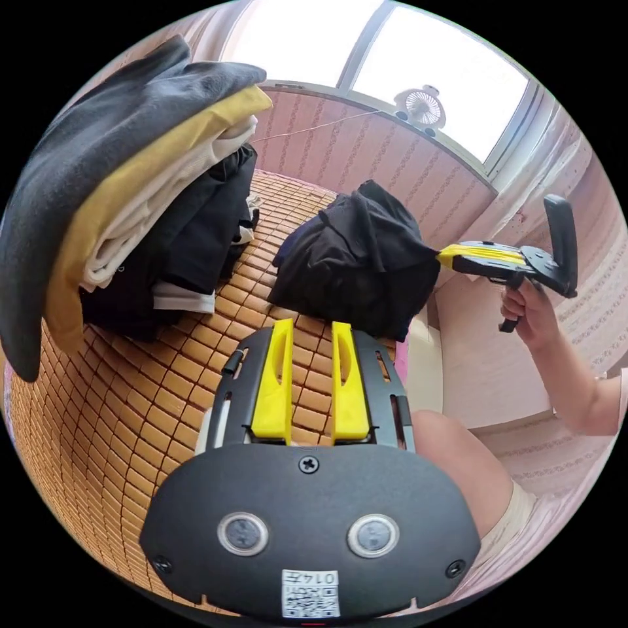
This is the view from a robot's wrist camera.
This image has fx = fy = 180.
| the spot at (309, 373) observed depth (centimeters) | 23 |
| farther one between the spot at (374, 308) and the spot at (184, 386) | spot at (374, 308) |
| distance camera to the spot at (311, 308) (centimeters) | 26 |
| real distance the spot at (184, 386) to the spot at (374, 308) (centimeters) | 27 |
